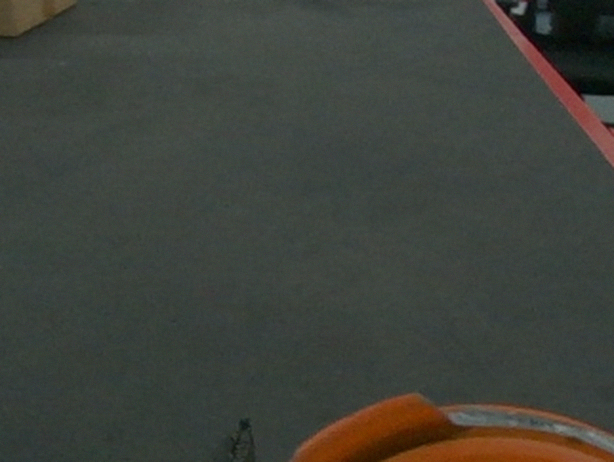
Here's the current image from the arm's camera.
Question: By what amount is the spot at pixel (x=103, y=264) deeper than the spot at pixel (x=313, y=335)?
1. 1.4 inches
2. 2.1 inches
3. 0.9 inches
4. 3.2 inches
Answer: 4.

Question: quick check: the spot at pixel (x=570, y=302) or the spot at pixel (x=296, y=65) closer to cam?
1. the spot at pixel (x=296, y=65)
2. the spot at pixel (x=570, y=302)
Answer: 2.

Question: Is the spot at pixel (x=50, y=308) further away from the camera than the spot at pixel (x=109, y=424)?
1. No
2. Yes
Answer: 2.

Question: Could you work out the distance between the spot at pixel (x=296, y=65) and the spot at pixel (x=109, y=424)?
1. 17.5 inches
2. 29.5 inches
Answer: 2.

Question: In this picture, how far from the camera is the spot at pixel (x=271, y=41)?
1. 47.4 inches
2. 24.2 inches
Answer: 1.

